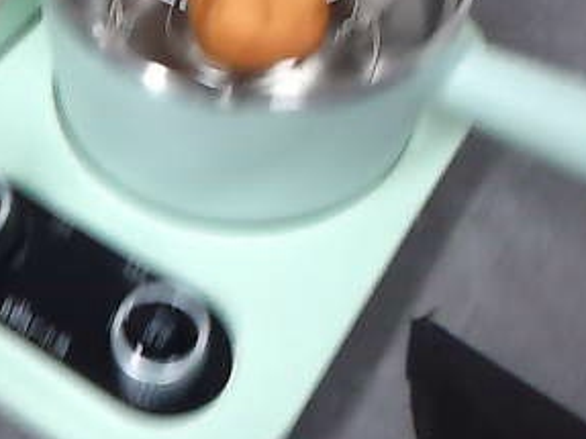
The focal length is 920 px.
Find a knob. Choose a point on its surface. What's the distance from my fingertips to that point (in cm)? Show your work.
Where the fingertips would meet: at (179, 352), depth ≈ 12.3 cm
Knob: at (162, 319), depth ≈ 31.2 cm
Ahead = object depth - fingertip depth = 31.2 - 12.3 = 18.9 cm
Right of the fingertips ≈ -0.4 cm
Down from the fingertips ≈ 3.4 cm
Total distance = √(ahead² + right² + down²) = √(18.9² + (-0.4)² + 3.4²) = 19.2 cm
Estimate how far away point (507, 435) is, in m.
0.090
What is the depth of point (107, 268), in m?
0.342
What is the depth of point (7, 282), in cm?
33.8
